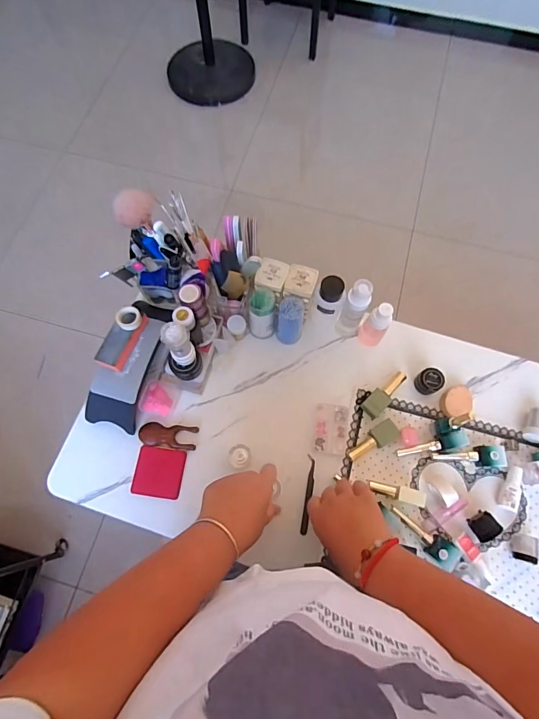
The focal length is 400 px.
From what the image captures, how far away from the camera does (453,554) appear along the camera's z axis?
56.4 cm

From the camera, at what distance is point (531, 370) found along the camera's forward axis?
680 mm

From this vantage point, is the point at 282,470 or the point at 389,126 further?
the point at 389,126

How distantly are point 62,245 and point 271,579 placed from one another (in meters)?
1.558

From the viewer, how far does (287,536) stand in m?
0.583

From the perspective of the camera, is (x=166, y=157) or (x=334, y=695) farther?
(x=166, y=157)

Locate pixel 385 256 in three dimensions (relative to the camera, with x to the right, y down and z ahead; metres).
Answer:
(0.480, -0.426, 1.650)

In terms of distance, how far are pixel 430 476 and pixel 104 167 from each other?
1.964 metres

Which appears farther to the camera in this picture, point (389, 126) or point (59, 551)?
point (389, 126)

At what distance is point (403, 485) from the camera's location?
60.6 centimetres

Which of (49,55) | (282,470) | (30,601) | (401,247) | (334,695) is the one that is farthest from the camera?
(49,55)

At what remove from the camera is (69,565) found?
123.0cm

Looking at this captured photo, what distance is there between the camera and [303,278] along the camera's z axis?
606 mm

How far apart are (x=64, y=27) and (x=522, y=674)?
2695 millimetres

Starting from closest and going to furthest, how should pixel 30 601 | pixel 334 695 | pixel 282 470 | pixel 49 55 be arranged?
pixel 334 695 → pixel 282 470 → pixel 30 601 → pixel 49 55

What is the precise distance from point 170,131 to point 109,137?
310mm

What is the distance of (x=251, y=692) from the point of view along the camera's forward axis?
220 millimetres

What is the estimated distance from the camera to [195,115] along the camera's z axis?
2.076 metres

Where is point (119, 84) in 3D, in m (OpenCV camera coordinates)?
(-0.711, -1.307, 1.894)

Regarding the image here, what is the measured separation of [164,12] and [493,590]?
244.6 cm

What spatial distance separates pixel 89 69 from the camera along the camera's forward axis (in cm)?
188.3

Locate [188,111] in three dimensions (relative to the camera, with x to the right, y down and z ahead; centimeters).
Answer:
(-41.7, -127.3, 203.8)

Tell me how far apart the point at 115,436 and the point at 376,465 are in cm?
41.1
